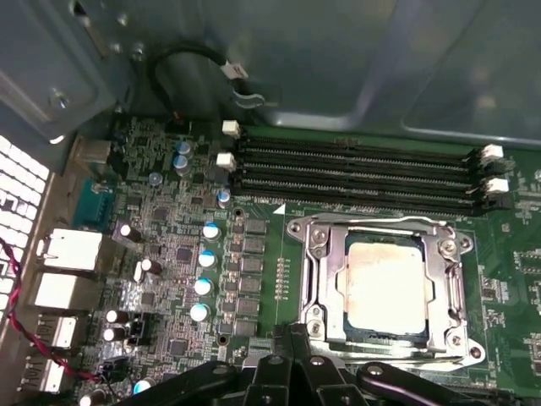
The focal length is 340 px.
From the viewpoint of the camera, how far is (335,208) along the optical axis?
7.50 inches

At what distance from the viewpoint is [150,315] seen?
0.556ft

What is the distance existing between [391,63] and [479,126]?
0.254 ft

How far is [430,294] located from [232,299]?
0.334 ft

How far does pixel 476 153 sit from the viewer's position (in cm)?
18.9

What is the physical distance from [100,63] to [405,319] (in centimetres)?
18.0

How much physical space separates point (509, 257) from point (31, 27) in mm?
239

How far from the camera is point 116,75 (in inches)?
5.87

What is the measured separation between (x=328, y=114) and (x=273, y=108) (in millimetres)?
33

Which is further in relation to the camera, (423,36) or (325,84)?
(325,84)

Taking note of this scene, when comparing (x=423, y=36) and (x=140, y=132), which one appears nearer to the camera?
(x=423, y=36)

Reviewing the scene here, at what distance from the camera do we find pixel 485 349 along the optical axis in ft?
0.553

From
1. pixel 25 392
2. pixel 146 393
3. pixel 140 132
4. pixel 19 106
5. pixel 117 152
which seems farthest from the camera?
pixel 140 132

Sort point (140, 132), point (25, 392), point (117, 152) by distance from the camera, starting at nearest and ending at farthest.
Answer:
point (25, 392), point (117, 152), point (140, 132)

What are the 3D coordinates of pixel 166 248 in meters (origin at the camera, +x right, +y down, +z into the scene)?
(-0.056, 0.022, 0.181)

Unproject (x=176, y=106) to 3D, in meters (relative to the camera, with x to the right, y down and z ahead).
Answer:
(-0.055, -0.059, 0.196)

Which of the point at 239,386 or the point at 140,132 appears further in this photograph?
the point at 140,132

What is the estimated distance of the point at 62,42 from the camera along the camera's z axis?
117mm

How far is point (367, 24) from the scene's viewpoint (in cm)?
13.7

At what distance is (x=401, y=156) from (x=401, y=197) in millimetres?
26

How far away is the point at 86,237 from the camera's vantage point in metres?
0.152

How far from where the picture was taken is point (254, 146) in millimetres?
198

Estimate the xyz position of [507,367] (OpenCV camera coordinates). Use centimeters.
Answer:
(11.9, 8.0, 16.6)
